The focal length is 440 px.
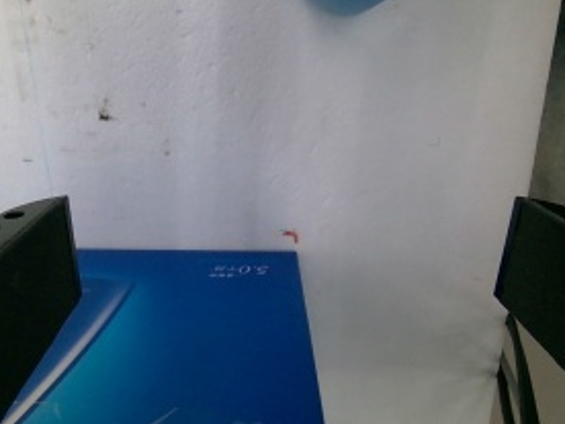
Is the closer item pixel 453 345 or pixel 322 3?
pixel 322 3

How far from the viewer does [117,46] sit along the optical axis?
0.244 metres

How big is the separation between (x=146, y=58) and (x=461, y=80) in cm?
18.1

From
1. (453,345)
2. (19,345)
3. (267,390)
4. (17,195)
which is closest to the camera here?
(19,345)

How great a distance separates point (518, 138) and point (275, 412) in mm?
214

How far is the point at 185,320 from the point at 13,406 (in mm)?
78

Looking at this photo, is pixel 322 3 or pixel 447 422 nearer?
pixel 322 3

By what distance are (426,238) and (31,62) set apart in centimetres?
26.1

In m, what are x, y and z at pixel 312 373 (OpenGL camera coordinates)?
(0.011, -0.064, -0.177)

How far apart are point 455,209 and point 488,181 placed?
0.025 metres

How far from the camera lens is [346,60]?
0.829 ft

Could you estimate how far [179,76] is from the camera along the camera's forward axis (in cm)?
25.1

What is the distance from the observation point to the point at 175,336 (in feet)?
0.637

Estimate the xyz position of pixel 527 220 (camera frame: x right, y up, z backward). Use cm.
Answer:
(4.9, -0.2, -9.4)

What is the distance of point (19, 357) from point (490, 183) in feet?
0.886

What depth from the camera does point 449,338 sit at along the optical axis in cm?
31.0

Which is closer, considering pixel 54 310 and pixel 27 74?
pixel 54 310

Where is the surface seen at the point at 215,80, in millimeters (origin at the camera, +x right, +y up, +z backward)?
(-39, 76, -252)

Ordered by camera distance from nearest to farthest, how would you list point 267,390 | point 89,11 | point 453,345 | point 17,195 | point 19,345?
point 19,345, point 267,390, point 89,11, point 17,195, point 453,345

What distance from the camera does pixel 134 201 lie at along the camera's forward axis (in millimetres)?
271

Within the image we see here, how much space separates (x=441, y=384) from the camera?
1.052 feet

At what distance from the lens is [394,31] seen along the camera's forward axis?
0.249 meters

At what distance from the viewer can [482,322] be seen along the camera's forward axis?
30.7 centimetres
